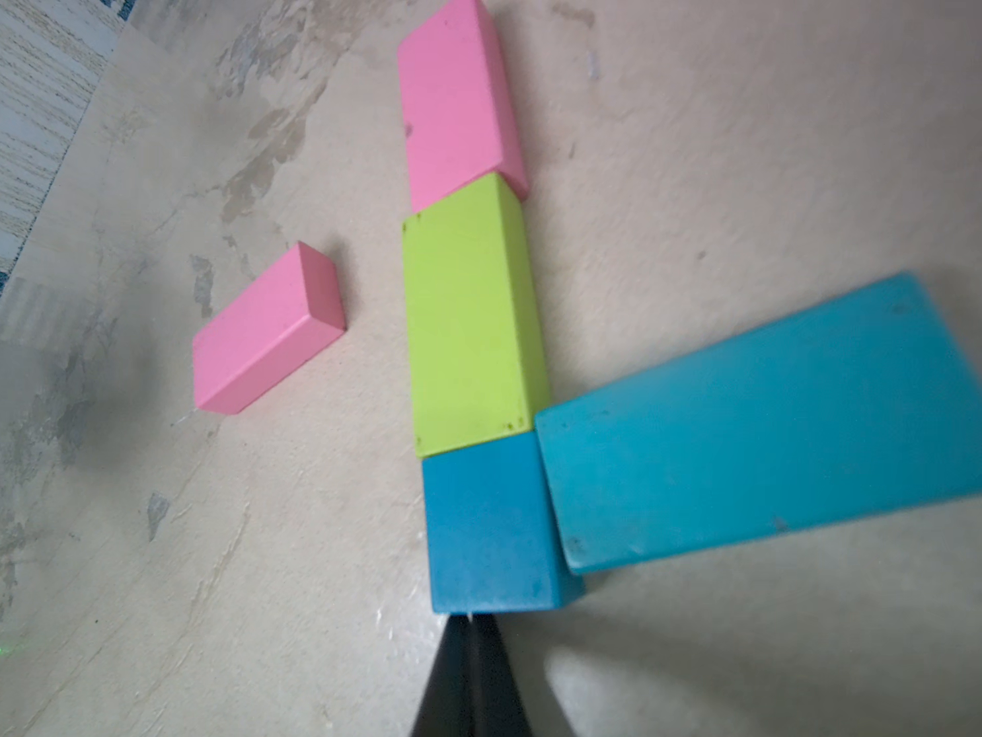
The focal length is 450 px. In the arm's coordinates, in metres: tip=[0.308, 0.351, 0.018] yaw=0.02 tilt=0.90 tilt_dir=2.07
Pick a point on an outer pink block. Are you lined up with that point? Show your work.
Outer pink block: pixel (283, 318)
Spot straight below the gripper: (488, 641)
Gap right in the image ≈ -0.062 m
Gap up in the image ≈ 0.081 m
Image right, in the arm's axes = (cos(yaw), sin(yaw)) = (cos(0.02), sin(0.02)) = (1.000, 0.020)
Image up, in the arm's axes = (-sin(yaw), cos(yaw)) = (-0.020, 1.000)
Move = gap right × image right + gap up × image up = -0.062 × (1.000, 0.020) + 0.081 × (-0.020, 1.000) = (-0.064, 0.080) m
Target = tip + move = (0.308, 0.351) + (-0.064, 0.080) = (0.244, 0.431) m
Length of the move = √((-0.064)² + 0.080²) = 0.102 m
Lined up (within 0.02 m)? 0.102 ≥ 0.02, so no
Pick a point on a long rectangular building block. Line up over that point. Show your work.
Long rectangular building block: pixel (830, 418)
Spot straight below the gripper: (488, 641)
Gap right in the image ≈ 0.067 m
Gap up in the image ≈ 0.036 m
Image right, in the arm's axes = (cos(yaw), sin(yaw)) = (cos(0.02), sin(0.02)) = (1.000, 0.020)
Image up, in the arm's axes = (-sin(yaw), cos(yaw)) = (-0.020, 1.000)
Move = gap right × image right + gap up × image up = 0.067 × (1.000, 0.020) + 0.036 × (-0.020, 1.000) = (0.066, 0.037) m
Target = tip + move = (0.308, 0.351) + (0.066, 0.037) = (0.374, 0.388) m
Length of the move = √(0.066² + 0.037²) = 0.076 m
Already lined up (within 0.02 m)? 0.076 ≥ 0.02, so no
